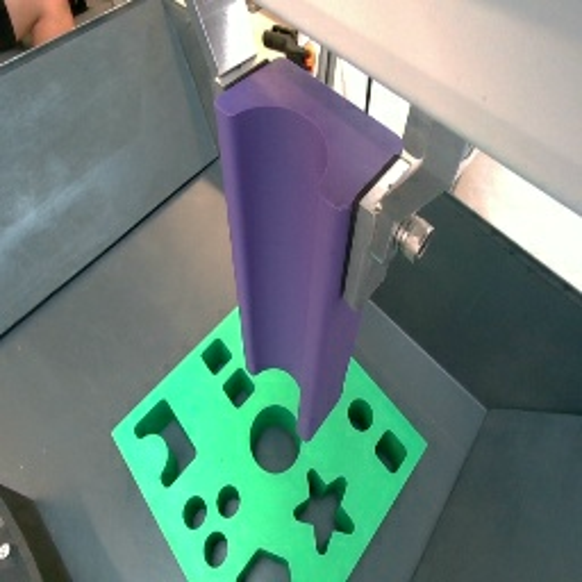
[request] Check whether the distance from the camera to the point at (342, 355) exceeds 10 centimetres. Return JSON.
[reply] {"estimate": true}
[request] The point at (546, 396) is how far from the camera? (in centimeters) Return JSON.
[reply] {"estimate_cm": 37.1}
[request] Let me know the depth of the point at (80, 526). (in centimeters) Return JSON.
[reply] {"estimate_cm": 36.5}
[request] How far off is the point at (44, 460) from whoever took this picture? (in centimeters) Return JSON.
[reply] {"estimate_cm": 39.2}
[request] Say the depth of the point at (32, 505). (in centimeters) Return JSON.
[reply] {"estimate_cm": 36.7}
[request] Can you tell me which is farther away, the point at (262, 180) or the point at (358, 151)? Return JSON.
[reply] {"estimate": "point at (262, 180)"}
